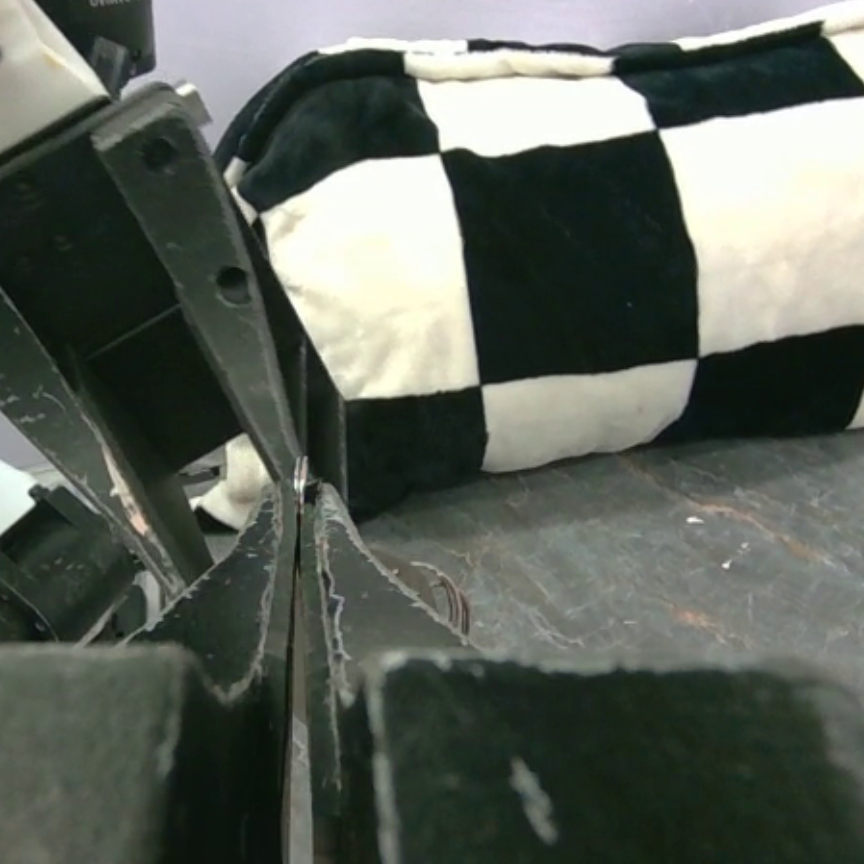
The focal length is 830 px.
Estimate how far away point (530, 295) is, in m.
0.54
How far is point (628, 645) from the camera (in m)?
0.50
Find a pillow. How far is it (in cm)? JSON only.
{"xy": [689, 239], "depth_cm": 53.9}
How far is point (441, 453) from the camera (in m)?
0.59
